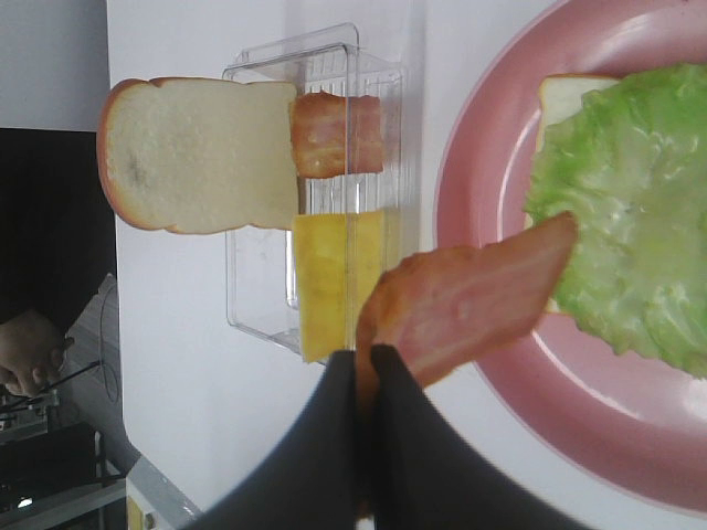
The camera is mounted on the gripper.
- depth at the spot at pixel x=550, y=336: 278 millimetres.
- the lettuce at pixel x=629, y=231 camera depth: 215 millimetres.
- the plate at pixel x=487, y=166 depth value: 281 millimetres.
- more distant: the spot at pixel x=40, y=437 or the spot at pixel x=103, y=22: The spot at pixel x=40, y=437.
